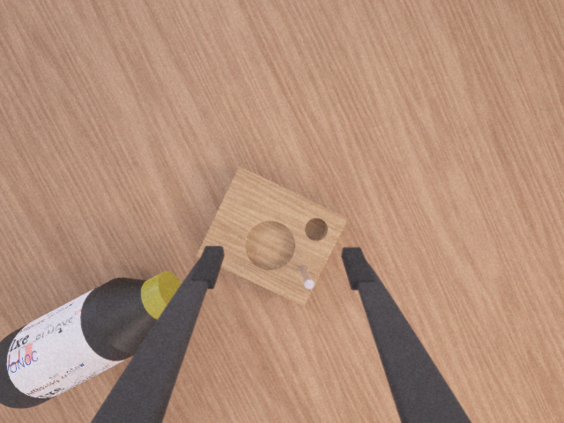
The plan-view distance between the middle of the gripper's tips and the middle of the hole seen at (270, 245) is 0.011 m.
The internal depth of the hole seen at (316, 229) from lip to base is 0.009 m.
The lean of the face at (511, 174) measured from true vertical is 90 deg.
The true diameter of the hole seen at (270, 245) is 0.037 m.
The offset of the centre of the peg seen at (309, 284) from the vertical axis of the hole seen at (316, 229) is 0.031 m.
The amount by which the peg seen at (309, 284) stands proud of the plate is 0.033 m.
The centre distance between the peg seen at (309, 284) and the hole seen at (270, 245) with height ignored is 0.031 m.
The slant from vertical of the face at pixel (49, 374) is 76 deg.
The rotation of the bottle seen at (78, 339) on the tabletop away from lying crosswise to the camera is 28 deg.
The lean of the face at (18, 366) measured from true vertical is 76 deg.
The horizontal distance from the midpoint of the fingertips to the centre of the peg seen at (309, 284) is 0.031 m.
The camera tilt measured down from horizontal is 87 deg.
